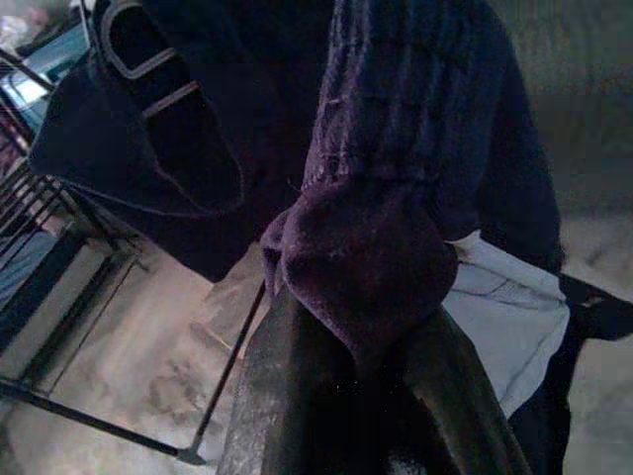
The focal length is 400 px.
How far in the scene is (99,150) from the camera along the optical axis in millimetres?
431

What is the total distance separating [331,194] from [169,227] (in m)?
0.48

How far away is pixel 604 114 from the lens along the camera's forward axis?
583 millimetres

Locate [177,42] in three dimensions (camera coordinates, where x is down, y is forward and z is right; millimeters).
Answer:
(-193, 397, -143)

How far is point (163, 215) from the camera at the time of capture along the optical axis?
49.4 centimetres

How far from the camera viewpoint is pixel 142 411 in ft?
3.20

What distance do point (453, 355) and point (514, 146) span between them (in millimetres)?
68

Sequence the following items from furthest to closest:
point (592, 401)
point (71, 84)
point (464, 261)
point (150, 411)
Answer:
point (150, 411), point (592, 401), point (71, 84), point (464, 261)

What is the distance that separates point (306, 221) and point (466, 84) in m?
0.04

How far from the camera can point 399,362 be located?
6.0cm

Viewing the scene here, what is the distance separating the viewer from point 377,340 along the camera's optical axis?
0.06 meters

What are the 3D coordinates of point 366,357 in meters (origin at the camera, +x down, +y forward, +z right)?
(0.019, 0.061, 0.007)

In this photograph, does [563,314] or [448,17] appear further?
[563,314]

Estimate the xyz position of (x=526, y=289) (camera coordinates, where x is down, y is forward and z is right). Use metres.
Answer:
(0.017, 0.123, 0.064)

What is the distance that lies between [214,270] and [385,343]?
548mm

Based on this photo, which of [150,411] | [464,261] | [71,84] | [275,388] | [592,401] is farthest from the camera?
[150,411]

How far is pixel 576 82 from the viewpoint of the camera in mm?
581

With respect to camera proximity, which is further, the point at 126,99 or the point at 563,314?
the point at 126,99

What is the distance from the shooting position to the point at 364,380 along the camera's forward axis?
0.204 feet

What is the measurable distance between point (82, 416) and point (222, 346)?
0.35 m

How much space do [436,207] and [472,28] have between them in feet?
0.11

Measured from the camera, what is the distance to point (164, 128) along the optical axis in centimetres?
43.1

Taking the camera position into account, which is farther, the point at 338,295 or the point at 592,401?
the point at 592,401
